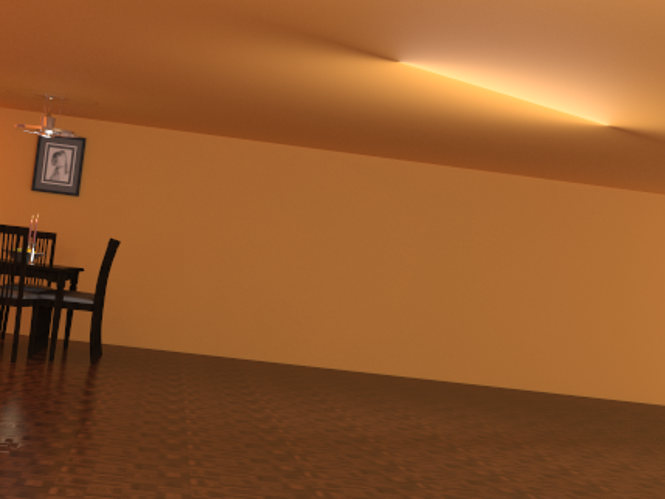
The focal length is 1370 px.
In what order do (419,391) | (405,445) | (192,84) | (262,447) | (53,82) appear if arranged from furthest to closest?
(419,391) → (53,82) → (192,84) → (405,445) → (262,447)

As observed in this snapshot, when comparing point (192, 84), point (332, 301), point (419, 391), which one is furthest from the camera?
point (332, 301)

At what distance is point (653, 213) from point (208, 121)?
3.84 metres

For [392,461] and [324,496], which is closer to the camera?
[324,496]

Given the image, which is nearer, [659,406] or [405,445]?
[405,445]

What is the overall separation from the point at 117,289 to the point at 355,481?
6.00 m

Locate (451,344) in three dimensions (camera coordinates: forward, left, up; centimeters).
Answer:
(1101, -96, -76)

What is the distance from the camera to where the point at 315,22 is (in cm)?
543

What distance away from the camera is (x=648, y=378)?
1120cm

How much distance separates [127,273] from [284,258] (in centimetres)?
122

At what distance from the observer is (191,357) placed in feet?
33.9

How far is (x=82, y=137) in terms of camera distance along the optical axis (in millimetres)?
10683

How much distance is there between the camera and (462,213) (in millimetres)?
11024

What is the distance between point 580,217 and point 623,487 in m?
5.65

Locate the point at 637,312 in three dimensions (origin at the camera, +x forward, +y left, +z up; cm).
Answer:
(1119, -250, -51)

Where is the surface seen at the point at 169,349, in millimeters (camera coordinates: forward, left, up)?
(10750, 1265, -777)

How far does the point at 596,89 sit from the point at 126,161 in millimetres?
5293

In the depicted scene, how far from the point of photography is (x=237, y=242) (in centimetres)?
1082

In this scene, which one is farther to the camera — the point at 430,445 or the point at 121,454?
the point at 430,445

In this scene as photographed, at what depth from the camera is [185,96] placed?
8.46 m

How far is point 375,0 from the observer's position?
4.86m

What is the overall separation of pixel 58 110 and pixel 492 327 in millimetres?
3803

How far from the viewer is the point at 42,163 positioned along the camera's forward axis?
34.9ft
